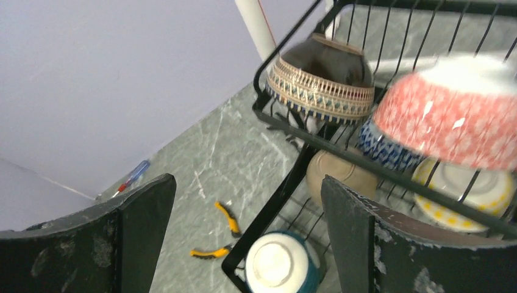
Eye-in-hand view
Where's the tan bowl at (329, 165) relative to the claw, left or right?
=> right
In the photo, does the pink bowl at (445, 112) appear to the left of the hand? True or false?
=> False
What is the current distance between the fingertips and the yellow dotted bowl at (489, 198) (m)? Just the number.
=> 0.341
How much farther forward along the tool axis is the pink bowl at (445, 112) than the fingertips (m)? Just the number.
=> 0.051
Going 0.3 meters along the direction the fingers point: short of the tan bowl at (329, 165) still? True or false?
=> False
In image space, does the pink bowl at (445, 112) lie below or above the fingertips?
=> Above
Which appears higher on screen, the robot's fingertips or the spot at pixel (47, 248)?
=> The robot's fingertips
